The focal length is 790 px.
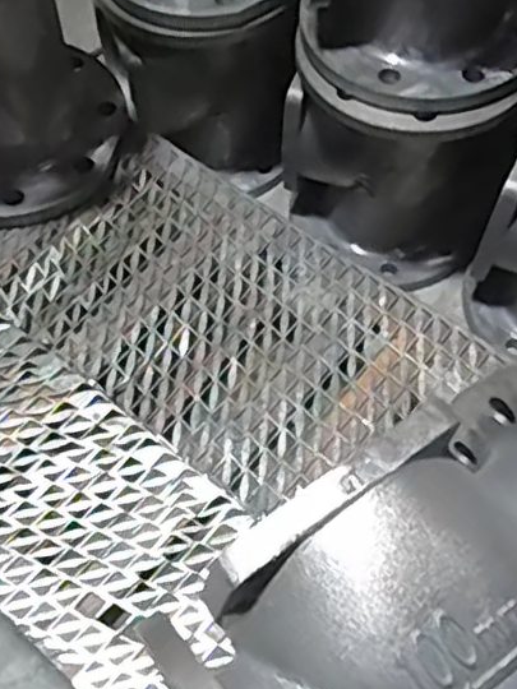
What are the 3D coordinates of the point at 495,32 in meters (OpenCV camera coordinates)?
(0.215, -0.284, 0.755)

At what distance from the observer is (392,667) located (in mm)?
339

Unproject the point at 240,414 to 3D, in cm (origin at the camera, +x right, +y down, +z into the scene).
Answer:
(-1.4, 5.5, 61.3)

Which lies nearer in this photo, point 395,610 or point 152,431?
point 395,610

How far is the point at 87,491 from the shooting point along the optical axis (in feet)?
1.896

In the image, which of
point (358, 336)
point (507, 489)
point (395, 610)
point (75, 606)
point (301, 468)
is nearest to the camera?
point (395, 610)

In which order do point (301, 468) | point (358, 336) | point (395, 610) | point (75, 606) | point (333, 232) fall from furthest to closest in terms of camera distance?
point (333, 232)
point (358, 336)
point (301, 468)
point (75, 606)
point (395, 610)

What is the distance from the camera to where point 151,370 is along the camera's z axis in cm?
63.0

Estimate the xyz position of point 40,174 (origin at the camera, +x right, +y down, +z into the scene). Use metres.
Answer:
(-0.195, -0.151, 0.702)

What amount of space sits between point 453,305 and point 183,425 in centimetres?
40.0

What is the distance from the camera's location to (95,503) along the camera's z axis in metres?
0.573

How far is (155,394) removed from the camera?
621 mm

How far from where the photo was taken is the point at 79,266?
685mm

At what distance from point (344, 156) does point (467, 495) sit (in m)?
0.500

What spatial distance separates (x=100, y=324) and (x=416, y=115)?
0.323 m

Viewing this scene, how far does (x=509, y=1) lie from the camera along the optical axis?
0.737m

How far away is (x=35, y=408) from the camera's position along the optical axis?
608 millimetres

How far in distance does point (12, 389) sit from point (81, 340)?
0.222 feet

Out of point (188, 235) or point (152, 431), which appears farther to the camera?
point (188, 235)

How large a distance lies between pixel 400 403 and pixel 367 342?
5.9cm

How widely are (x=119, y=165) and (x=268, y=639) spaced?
0.502 metres

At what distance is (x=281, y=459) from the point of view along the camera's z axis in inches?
23.31
